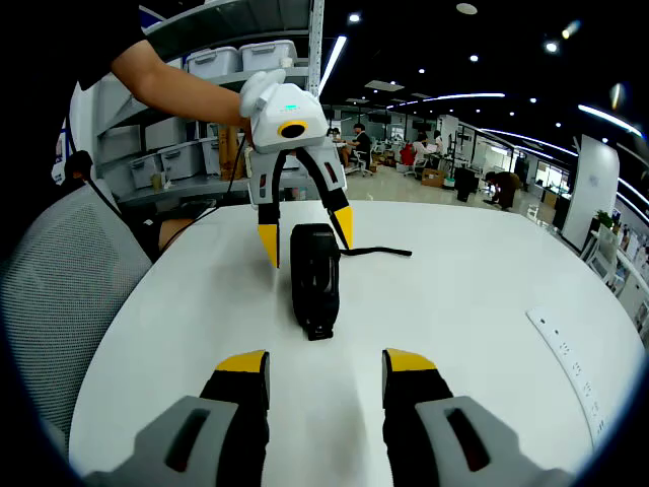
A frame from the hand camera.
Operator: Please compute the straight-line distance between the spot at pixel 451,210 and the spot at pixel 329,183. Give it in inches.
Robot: 19.1 inches or so.
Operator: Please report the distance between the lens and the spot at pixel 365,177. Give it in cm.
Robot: Close to 437.2 centimetres.
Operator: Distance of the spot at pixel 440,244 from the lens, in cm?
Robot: Roughly 36.3 centimetres from the viewpoint.
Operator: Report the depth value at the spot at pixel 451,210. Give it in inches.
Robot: Roughly 21.4 inches.
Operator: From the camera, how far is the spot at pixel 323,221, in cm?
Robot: The spot at pixel 323,221 sits about 42.6 centimetres away.
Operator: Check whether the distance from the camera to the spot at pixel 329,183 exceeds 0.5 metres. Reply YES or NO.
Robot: NO
